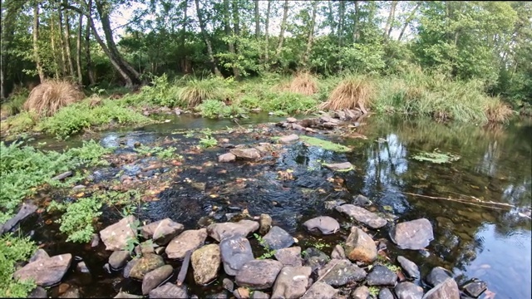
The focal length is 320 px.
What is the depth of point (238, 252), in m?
2.078
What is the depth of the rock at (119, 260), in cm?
205.5
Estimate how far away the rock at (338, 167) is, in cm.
389.6
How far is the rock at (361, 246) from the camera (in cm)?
221.3
